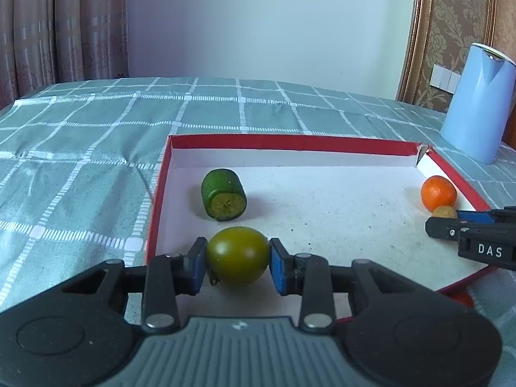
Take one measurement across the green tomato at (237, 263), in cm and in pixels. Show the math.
Physical size ≈ 3.2 cm
Opposite edges: (237, 226), (237, 286)
Size in pixels = 286 − 226 = 60 px
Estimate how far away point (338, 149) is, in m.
0.285
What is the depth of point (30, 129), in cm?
31.7
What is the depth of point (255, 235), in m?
0.139
